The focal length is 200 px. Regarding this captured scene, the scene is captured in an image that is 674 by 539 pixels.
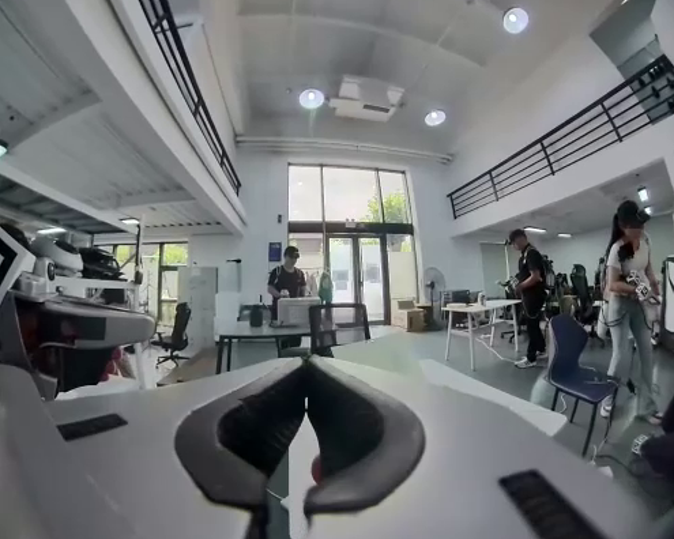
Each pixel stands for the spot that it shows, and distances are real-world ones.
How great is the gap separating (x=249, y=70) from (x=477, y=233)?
8.083m

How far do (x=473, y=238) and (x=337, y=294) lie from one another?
4.986 metres

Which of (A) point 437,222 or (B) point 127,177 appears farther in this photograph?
(A) point 437,222

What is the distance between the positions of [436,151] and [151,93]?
24.688 ft

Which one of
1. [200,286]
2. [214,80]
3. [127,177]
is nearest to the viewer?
[127,177]

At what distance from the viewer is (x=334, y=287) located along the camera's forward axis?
5.606 m

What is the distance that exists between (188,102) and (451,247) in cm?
729.6

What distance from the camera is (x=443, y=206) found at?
627.4 cm

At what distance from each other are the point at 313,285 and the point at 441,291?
3.332m

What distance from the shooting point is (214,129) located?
2.804 m

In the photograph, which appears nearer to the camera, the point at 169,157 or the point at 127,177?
the point at 169,157

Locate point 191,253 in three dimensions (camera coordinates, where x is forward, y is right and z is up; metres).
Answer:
(4.482, -3.708, 0.356)

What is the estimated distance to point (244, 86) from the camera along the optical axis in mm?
3631

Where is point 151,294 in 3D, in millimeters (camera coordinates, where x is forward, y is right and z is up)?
(4400, -5093, -811)

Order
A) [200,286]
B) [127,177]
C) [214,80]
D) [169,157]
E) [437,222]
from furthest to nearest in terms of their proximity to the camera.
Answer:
[437,222]
[200,286]
[214,80]
[127,177]
[169,157]

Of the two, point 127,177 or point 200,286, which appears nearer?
point 127,177

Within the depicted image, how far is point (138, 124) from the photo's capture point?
40.28 inches

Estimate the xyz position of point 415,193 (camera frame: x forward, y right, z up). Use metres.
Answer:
(6.076, 2.498, 2.301)

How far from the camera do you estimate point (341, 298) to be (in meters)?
5.632

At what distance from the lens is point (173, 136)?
1466 mm

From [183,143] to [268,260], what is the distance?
347.8cm

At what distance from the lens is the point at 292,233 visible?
5.367m

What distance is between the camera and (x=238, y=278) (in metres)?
4.636
